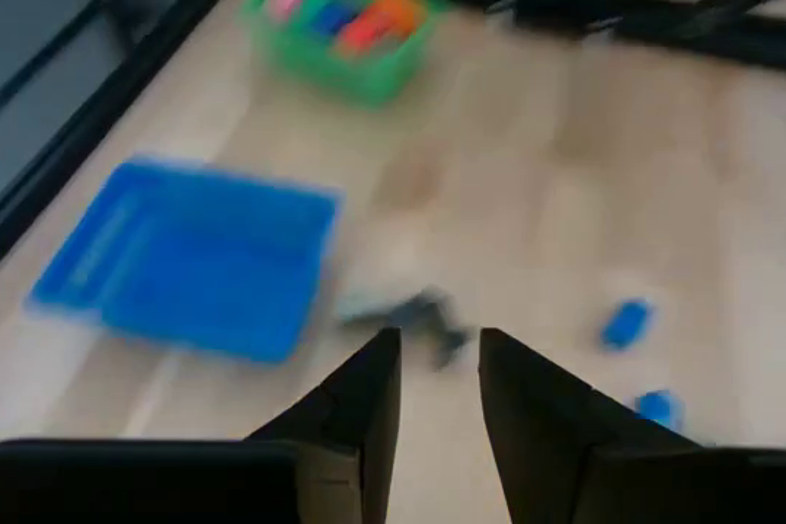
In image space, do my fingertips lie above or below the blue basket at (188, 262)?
In the image, the fingertips are below the blue basket at (188, 262).
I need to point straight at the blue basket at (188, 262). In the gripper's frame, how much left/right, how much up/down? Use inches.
You'd move 6.3in to the left and 2.3in down.
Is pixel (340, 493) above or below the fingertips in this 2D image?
In the 2D image, pixel (340, 493) is below the fingertips.
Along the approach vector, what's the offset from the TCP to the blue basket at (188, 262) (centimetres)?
Around 22.3cm to go.
